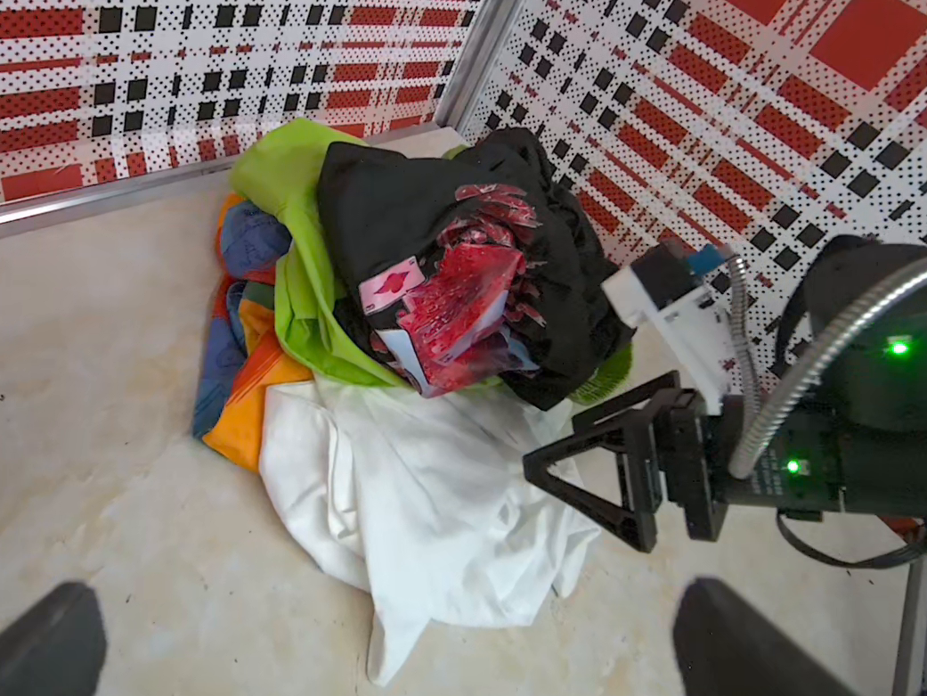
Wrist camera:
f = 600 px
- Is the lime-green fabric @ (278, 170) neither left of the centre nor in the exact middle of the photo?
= no
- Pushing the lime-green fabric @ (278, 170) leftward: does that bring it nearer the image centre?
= no
